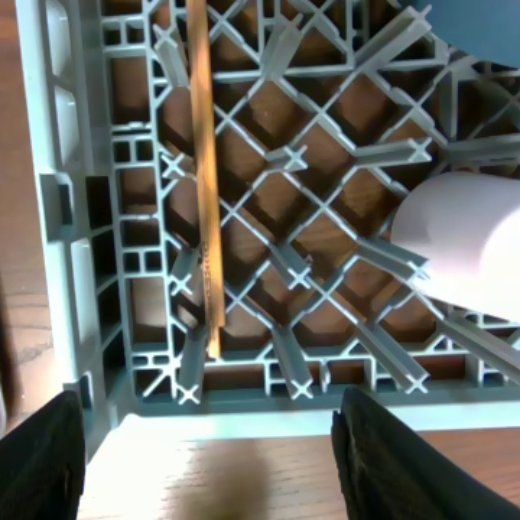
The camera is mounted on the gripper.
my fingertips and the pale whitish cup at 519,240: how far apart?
Something like 16.4 cm.

